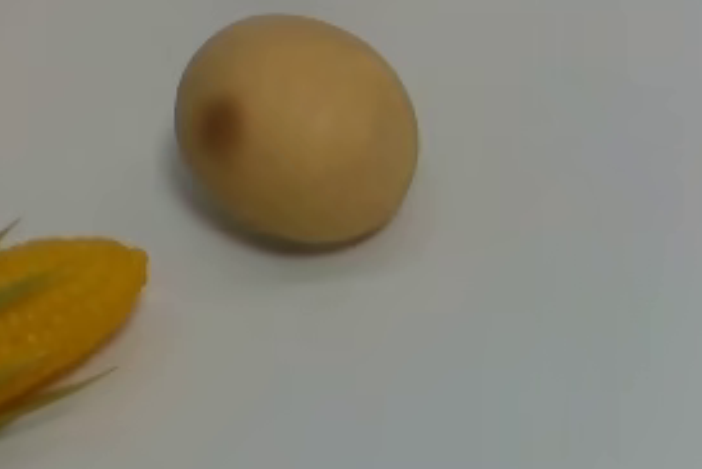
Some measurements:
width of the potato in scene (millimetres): 70
